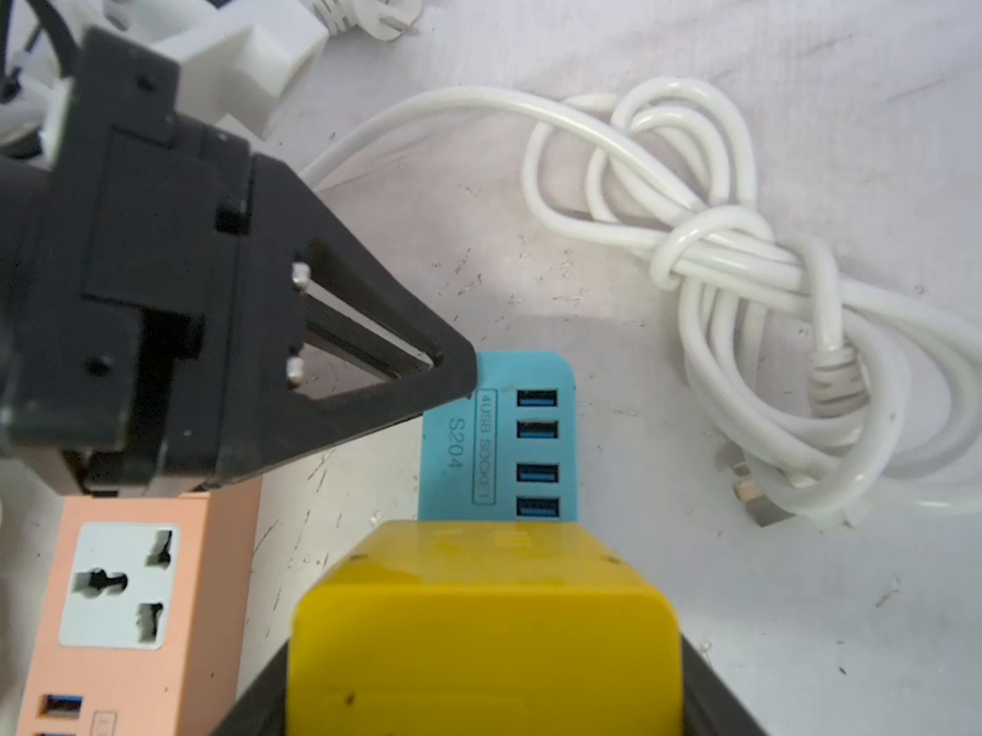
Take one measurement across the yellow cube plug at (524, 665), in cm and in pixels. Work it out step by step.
Real size ≈ 6.0 cm
Edge pixels: (288, 665), (681, 665)
Size in the image = 681 − 288 = 393 px
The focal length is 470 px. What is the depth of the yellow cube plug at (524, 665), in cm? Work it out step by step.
Depth = focal length × real size / size in the image = 470 × 6.0 / 393 = 7.2 cm
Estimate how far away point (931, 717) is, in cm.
15.1
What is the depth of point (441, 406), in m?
0.149
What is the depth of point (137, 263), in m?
0.083
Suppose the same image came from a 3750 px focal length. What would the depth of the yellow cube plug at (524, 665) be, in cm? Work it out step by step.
Depth = focal length × real size / size in the image = 3750 × 6.0 / 393 = 57.3 cm
